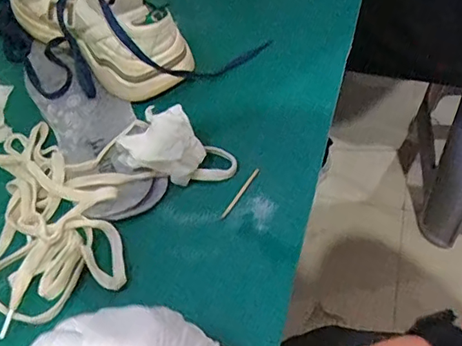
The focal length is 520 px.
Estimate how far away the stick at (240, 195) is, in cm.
39.8
